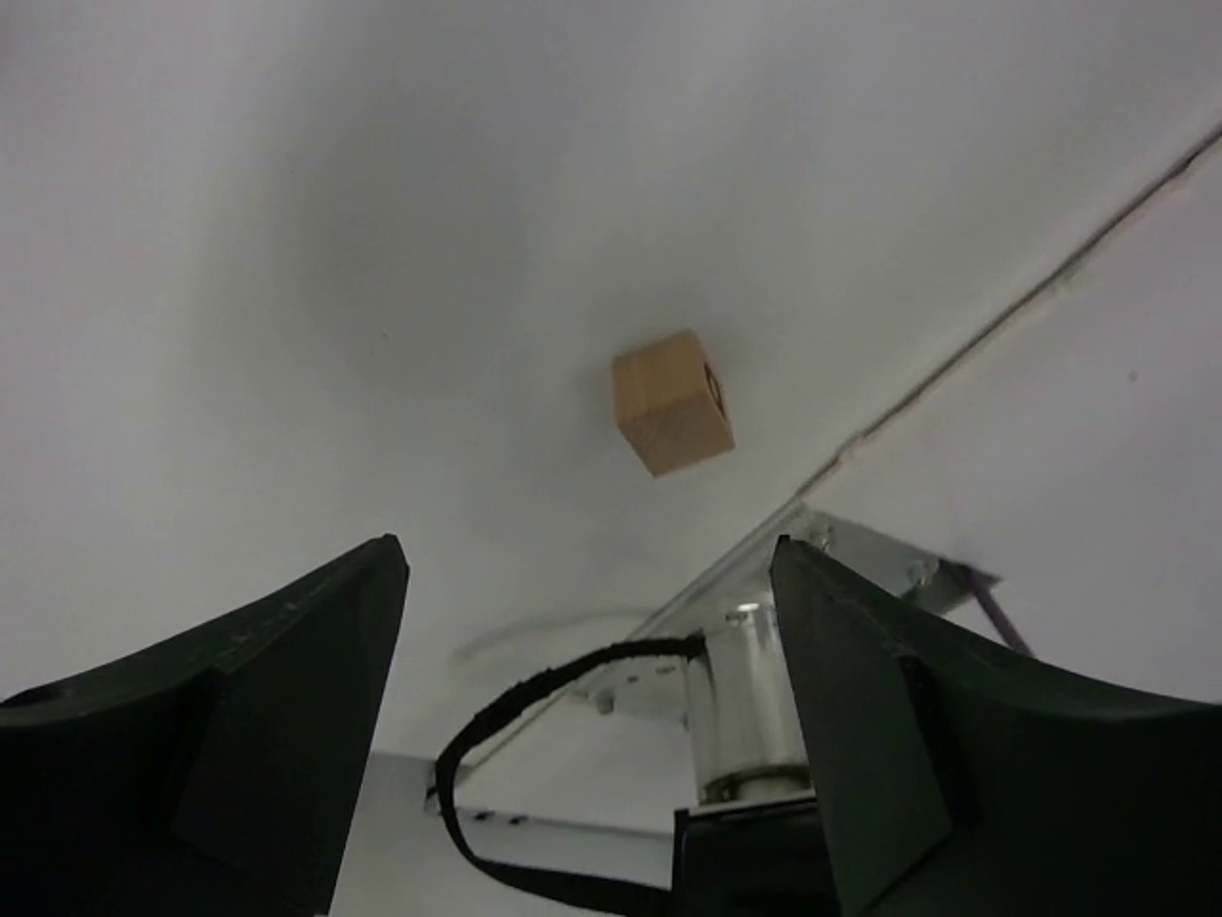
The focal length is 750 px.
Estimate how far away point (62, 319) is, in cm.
22.6
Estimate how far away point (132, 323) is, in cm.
22.8
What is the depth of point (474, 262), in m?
0.219
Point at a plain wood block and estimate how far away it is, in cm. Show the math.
Position in the image: (673, 419)
Opposite edges: (647, 346), (691, 463)
Size in pixels = √((691 - 647)² + (463 - 346)²) = 125 px
Physical size ≈ 4.0 cm
Distance from the camera = focal length × physical size / size in pixels = 750 × 4.0 / 125 = 24.0 cm
